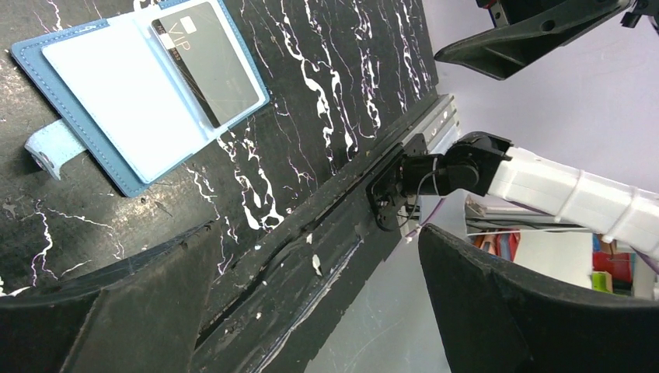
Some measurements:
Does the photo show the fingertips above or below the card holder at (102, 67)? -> Below
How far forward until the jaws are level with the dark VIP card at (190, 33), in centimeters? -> 17.0
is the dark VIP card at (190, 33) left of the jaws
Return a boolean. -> True
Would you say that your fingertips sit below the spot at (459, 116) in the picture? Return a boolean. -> True
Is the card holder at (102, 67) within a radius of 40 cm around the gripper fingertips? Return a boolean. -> True
